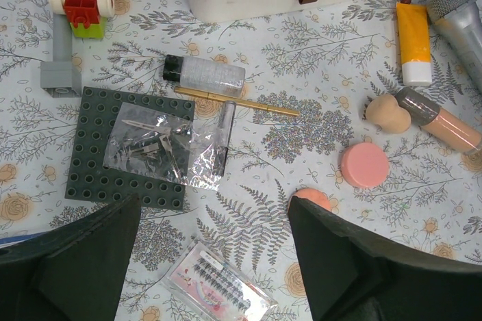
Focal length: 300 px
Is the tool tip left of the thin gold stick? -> Yes
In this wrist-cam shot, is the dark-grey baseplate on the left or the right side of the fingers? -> Left
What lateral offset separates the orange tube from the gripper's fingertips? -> Right 26.0 cm
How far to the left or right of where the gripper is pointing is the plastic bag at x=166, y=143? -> Left 5.4 cm
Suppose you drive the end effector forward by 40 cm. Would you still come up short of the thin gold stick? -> No
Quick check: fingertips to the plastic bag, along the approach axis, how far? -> Approx. 14.5 cm
